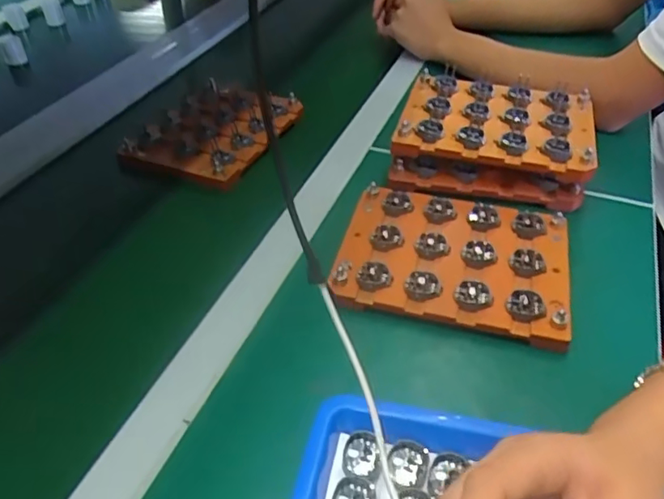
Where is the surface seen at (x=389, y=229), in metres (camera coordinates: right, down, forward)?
(0.050, -0.017, 0.488)

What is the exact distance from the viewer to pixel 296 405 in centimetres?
38.3

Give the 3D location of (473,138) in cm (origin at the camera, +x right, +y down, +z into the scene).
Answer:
(13.7, -10.7, 54.1)

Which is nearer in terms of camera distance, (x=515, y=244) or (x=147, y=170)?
(x=515, y=244)

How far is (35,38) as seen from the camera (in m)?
0.99

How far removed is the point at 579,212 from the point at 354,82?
0.51 m

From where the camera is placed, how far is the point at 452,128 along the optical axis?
0.56 meters

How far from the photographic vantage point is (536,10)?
2.794 feet

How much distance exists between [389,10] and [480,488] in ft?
2.55

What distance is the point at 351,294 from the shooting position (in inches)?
17.55

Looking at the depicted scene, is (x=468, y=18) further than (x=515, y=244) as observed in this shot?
Yes

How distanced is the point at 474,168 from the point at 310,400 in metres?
0.30

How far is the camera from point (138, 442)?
368 mm

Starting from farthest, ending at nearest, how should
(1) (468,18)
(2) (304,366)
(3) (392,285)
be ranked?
(1) (468,18) → (3) (392,285) → (2) (304,366)

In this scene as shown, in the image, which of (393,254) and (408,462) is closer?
(408,462)

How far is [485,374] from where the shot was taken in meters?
0.41

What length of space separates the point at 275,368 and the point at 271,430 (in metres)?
0.05

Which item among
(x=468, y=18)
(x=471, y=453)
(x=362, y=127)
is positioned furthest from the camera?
(x=468, y=18)

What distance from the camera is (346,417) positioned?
35.9 cm

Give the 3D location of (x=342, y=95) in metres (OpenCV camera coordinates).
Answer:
(0.019, -0.264, 0.955)

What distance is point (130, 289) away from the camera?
0.62 metres

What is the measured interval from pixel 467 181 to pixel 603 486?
0.36 metres

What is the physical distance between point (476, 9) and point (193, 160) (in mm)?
515
